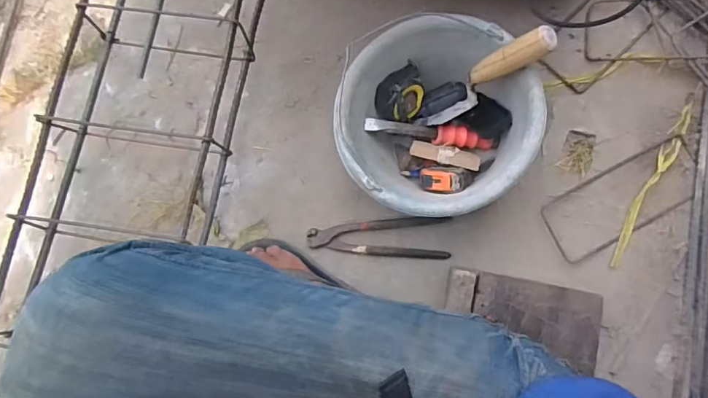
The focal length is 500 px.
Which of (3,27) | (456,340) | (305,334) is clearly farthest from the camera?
(3,27)

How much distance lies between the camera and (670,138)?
0.707m

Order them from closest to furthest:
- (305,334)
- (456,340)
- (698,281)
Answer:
(305,334)
(456,340)
(698,281)

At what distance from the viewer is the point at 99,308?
0.931 feet

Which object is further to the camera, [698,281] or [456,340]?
[698,281]

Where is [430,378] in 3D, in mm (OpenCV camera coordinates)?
(60, 139, 388)

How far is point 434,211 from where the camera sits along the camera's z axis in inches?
24.18

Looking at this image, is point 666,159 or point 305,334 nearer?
point 305,334

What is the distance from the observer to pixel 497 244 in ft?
2.446

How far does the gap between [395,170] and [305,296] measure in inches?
15.46

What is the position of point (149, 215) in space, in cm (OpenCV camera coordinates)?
(-33.0, 2.6, 81.5)

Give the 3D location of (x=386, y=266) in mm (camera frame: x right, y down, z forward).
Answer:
(50, 103, 763)

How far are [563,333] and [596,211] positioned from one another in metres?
0.209

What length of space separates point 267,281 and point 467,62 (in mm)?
483

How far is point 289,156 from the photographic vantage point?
0.813 m

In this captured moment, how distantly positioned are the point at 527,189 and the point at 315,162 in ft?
1.086

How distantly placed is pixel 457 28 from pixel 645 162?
34.5cm

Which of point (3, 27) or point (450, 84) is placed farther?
point (3, 27)

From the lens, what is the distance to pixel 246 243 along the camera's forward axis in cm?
78.7

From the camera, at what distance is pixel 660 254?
69.1 centimetres

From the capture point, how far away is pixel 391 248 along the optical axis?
754 millimetres

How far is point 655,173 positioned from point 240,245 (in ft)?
2.056

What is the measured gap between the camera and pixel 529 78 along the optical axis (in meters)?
0.596
